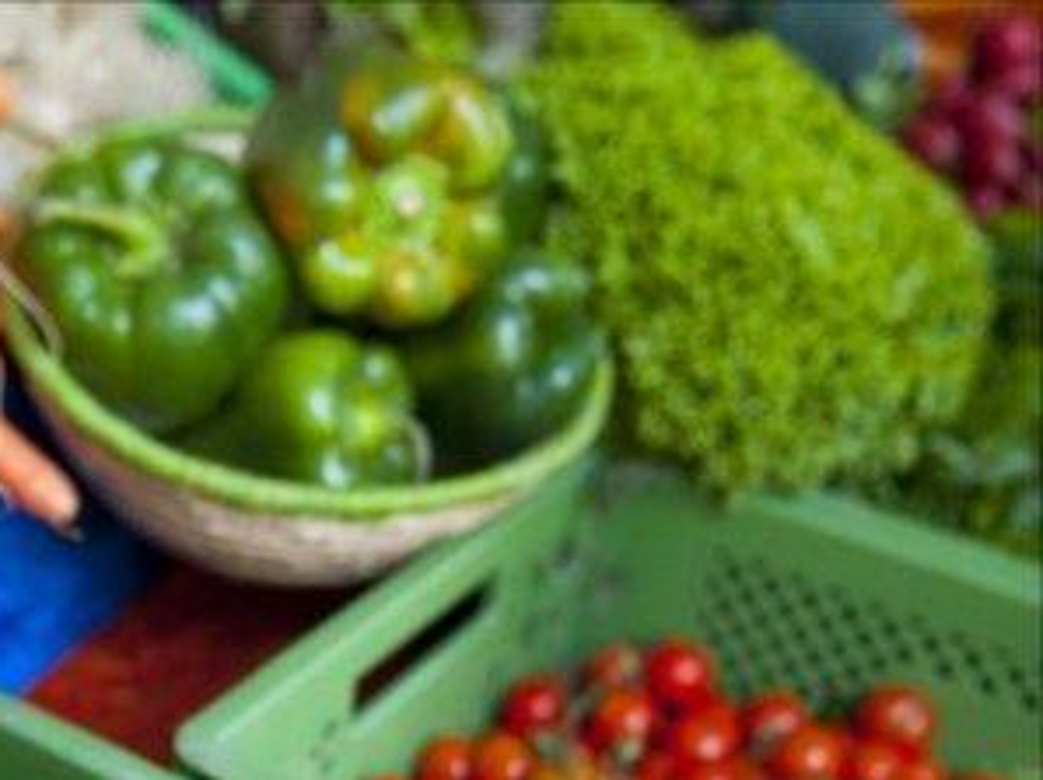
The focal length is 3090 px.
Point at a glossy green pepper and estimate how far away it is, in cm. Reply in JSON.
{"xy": [152, 278], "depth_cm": 117.9}
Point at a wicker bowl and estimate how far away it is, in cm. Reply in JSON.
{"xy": [267, 505], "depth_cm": 114.1}
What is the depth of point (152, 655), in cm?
126.7
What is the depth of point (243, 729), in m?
1.09
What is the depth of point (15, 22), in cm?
126.5
